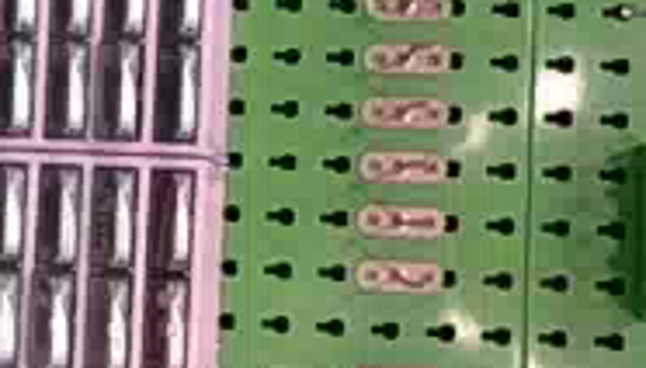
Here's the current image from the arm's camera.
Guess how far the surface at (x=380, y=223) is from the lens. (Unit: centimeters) Approximately 69.9 centimeters.
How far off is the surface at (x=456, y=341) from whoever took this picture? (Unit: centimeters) It's roughly 70.0 centimeters from the lens.
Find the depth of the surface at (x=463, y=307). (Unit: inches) Roughly 27.6 inches.
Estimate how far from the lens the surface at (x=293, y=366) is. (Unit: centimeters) It's about 69.3 centimeters away.
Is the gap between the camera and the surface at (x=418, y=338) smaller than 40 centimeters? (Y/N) N
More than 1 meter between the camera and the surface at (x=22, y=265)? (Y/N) N
